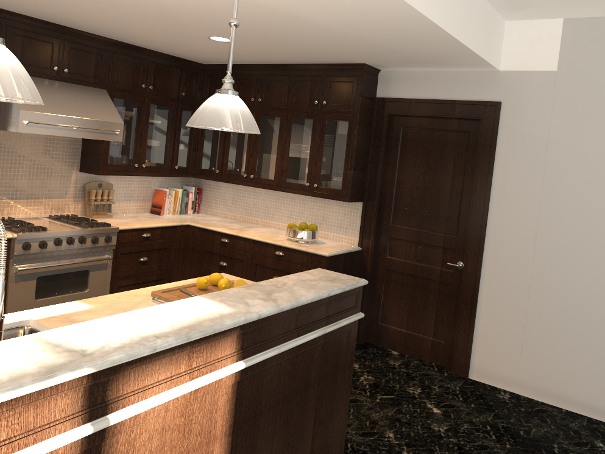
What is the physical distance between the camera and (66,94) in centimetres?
442

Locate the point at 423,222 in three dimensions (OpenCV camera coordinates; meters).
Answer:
(1.10, -0.04, 4.91)

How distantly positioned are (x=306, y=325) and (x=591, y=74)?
10.0 feet

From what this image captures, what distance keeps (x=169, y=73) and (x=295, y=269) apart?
241 cm

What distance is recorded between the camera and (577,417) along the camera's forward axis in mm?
4152

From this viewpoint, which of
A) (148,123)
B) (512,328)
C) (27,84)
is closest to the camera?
(27,84)

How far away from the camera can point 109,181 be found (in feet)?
17.7

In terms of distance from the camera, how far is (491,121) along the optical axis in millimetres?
4405

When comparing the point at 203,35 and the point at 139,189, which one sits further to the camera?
the point at 139,189

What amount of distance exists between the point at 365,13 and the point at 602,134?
218 centimetres

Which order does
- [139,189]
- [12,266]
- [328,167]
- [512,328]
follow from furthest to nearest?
[139,189], [328,167], [512,328], [12,266]

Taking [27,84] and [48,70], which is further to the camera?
[48,70]

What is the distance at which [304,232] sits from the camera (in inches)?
195

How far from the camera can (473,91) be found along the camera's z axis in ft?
14.7

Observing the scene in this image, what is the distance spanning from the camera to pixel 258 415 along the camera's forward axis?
2.36m

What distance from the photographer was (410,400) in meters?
4.14

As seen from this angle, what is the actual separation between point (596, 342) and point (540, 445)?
0.95m

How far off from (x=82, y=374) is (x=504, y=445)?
9.84 feet

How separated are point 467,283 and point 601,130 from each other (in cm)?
160

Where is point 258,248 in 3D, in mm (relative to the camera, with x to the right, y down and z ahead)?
(-411, 202, 5088)

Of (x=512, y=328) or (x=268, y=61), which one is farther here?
(x=268, y=61)

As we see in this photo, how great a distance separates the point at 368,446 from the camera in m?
3.44

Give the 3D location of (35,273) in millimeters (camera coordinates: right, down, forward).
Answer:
(-2095, 358, 4274)
